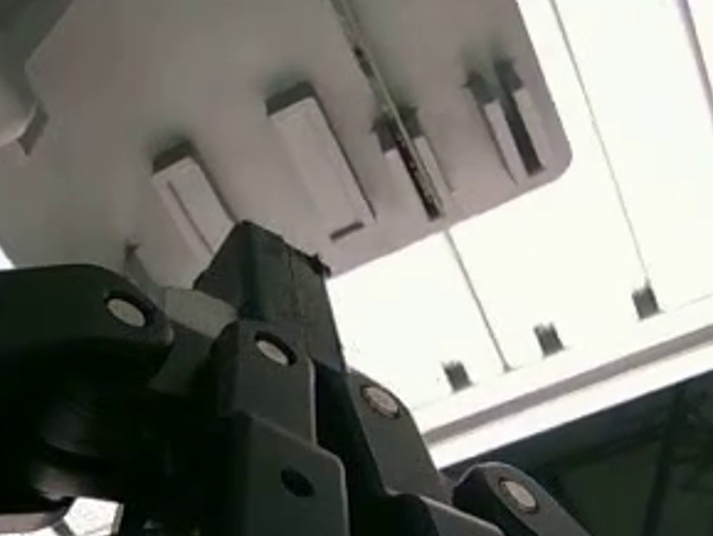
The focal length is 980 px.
In camera coordinates, point (677,408) has a depth of one hundred forty-three centimetres.
In this image, the depth of point (292,70) is roughly thirty-four centimetres.
The estimated depth of point (615,92) from the camera is thirty-seven centimetres.
In the depth comparison of point (317,332) and point (536,235), the closer one is point (317,332).
The distance between the lens and point (578,532) is thirteen centimetres.
The Euclidean distance from point (615,92) to point (536,235) measures six centimetres.
The depth at point (410,191) is thirty-five centimetres.
